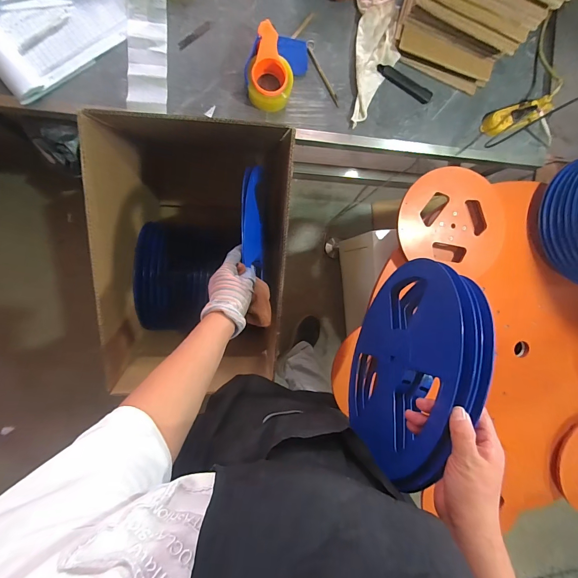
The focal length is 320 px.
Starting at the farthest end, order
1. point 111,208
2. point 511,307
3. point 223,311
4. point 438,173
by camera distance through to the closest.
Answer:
point 511,307, point 438,173, point 111,208, point 223,311

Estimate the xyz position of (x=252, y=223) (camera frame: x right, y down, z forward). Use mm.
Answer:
(-67, -119, 582)

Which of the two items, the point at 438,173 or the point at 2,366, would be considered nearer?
the point at 438,173

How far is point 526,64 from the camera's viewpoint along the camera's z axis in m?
0.834

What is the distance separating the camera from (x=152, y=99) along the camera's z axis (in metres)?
0.736

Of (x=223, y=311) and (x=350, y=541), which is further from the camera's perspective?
(x=223, y=311)

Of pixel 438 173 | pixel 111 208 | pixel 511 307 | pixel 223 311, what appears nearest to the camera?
pixel 223 311

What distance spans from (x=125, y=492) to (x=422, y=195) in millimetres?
749

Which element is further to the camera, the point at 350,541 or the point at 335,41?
the point at 335,41

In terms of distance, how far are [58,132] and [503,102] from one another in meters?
1.109

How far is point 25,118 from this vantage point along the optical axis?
2.657 feet

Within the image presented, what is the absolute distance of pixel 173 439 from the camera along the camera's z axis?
0.341 meters

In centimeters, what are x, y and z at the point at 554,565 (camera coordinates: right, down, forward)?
(116.4, 121.2, 140.0)

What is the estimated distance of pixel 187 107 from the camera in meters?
0.734

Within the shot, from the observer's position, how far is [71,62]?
69.4 centimetres

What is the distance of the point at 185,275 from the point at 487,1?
88.8cm

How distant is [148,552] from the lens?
0.564 ft

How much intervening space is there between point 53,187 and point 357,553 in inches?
46.94

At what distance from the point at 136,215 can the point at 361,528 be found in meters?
0.808

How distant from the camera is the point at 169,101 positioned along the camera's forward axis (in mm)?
724

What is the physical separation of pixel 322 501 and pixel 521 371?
832 mm

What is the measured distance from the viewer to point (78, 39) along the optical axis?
2.270 ft

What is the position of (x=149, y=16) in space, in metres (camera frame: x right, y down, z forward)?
(-0.308, -0.602, 0.706)
